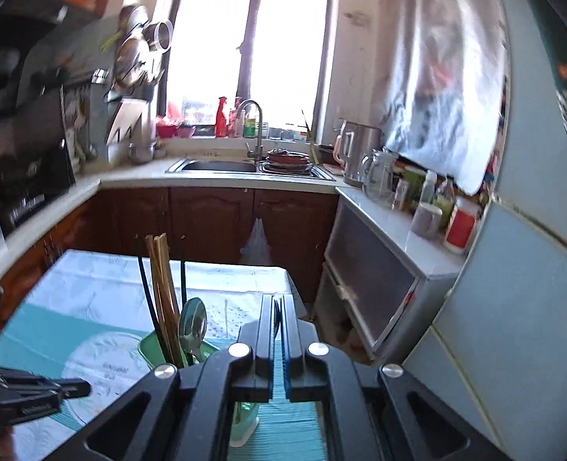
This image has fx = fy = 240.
> Find a teal-and-white printed tablecloth and give the pixel. Don't guess: give None if it isn't shown.
[91, 294]
> Tell me how far it is between the spot at pixel [324, 320] and the spot at pixel [287, 360].
107.1 centimeters
> Report the depth value at the spot at pixel [466, 244].
50.9 centimeters
> Point to the red jar, then give the depth in centimetres. Don't guess: give None if it isn't shown.
[460, 228], 50.9 centimeters
> How far off is the steel spoon from whoever took this picture? Don't guess: give None if it isn't shown.
18.2 centimeters
